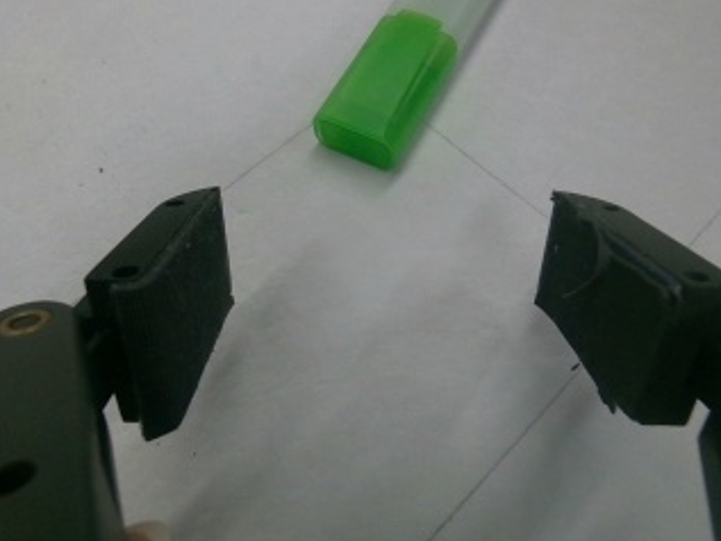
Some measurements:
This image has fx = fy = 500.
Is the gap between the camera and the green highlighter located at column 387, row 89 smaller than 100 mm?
no

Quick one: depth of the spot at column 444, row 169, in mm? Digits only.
132

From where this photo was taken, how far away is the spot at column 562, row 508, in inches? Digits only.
3.9

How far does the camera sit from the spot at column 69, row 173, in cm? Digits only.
13.5

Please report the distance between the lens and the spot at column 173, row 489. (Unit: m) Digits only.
0.102

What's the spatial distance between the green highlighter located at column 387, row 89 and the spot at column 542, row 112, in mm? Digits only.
45

